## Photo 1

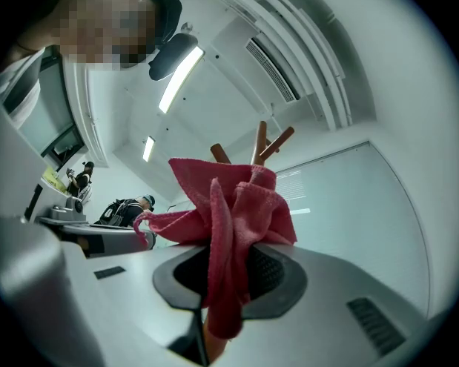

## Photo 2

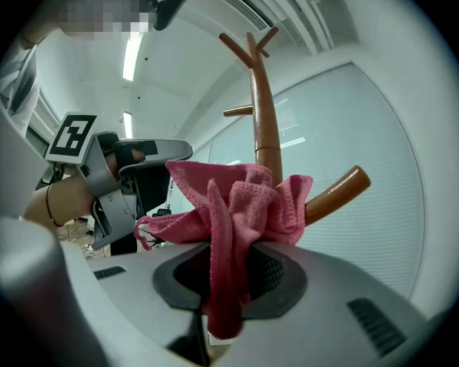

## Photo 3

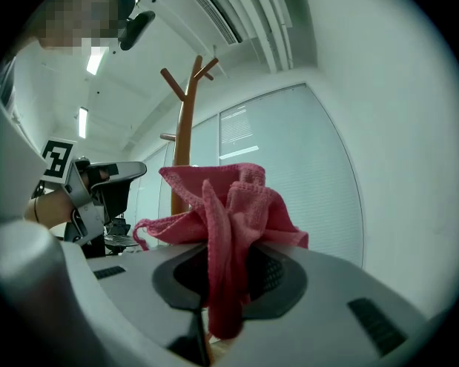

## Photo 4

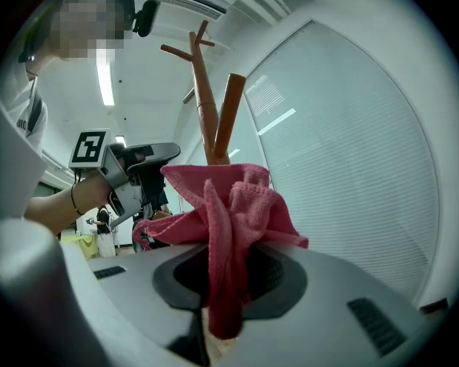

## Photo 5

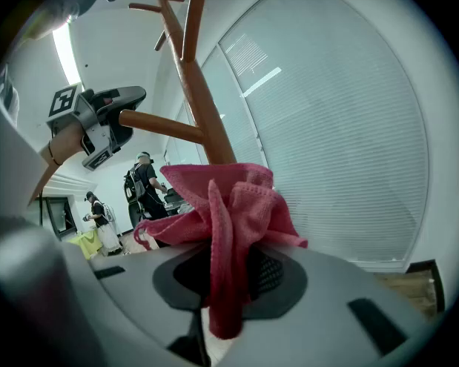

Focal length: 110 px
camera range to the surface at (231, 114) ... 0.90 m.
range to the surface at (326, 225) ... 0.60 m.
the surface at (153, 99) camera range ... 1.92 m.
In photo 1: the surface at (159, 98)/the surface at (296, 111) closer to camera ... The surface at (296, 111).
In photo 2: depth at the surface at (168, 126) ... 2.68 m.
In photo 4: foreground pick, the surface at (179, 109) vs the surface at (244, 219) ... The surface at (244, 219).
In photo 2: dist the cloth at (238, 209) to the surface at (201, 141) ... 2.24 m.
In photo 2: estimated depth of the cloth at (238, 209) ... 0.10 m.
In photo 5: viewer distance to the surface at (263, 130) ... 0.75 m.
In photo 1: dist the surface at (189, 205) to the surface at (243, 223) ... 2.58 m.
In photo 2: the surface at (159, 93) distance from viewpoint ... 1.73 m.
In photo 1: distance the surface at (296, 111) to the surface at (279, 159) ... 0.91 m.
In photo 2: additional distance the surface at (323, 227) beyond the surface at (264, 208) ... 0.42 m.
